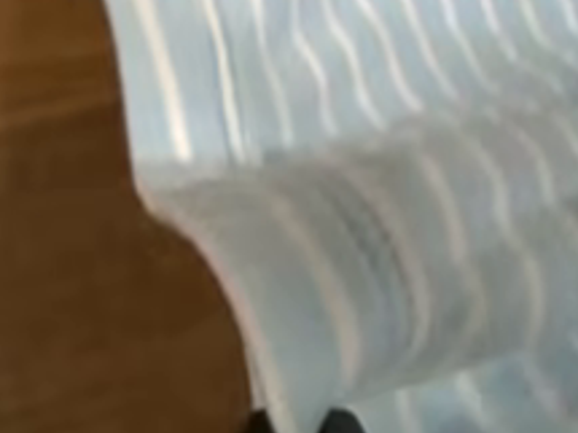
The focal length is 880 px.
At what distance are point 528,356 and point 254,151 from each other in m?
0.070

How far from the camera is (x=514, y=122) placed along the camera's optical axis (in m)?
0.185

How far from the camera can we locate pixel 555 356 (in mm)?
184

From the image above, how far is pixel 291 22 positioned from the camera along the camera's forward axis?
0.174 metres

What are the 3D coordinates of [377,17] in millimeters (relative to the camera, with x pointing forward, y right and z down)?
(181, 19, -42)

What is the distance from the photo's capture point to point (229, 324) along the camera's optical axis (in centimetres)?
17.8

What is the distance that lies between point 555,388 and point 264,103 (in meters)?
0.085

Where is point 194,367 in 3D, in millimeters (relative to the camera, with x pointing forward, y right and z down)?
(175, -18, 29)

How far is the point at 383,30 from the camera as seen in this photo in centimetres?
18.1

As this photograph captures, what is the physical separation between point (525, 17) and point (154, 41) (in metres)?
0.083

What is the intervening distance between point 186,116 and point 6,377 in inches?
2.30

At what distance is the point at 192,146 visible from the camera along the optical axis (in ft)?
0.550

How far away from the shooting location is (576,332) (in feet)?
0.604

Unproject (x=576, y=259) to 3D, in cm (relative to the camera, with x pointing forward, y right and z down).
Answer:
(17.6, 5.8, 0.9)

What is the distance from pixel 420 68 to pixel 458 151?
0.020 metres

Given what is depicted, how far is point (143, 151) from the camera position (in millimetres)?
167

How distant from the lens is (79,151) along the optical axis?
0.169 metres
